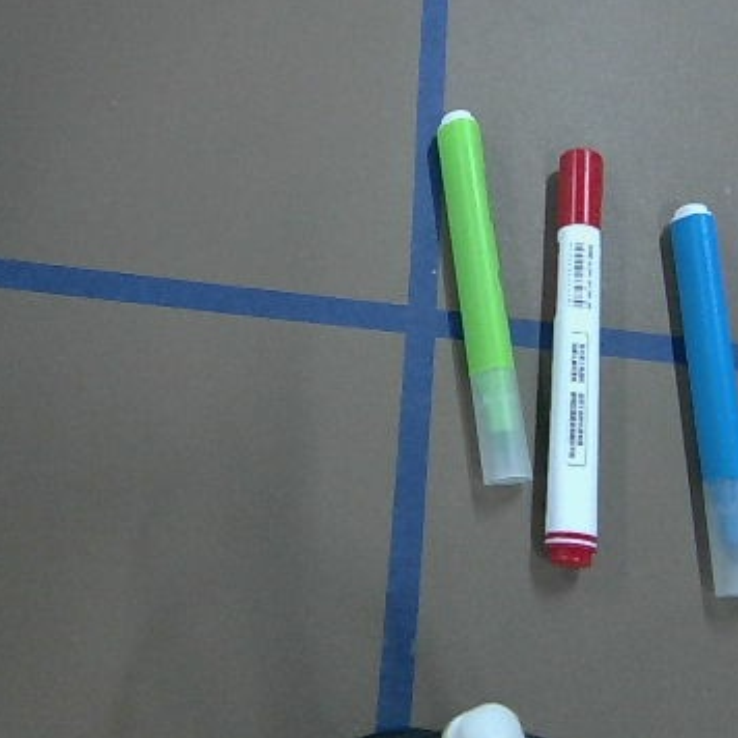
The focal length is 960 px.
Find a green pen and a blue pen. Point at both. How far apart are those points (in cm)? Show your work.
Green pen: pixel (502, 444), depth ≈ 30.0 cm
Blue pen: pixel (714, 396), depth ≈ 31.2 cm
Gap in the image plane ≈ 7.1 cm
Depth gap = 31.2 - 30.0 = 1.2 cm
Straight-line distance = sqrt(gap in the image plane^2 + depth gap^2) = sqrt(7.1^2 + 1.2^2) = 7.2 cm
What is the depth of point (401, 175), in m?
0.345
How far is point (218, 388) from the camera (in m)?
0.306
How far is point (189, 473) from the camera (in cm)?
29.5
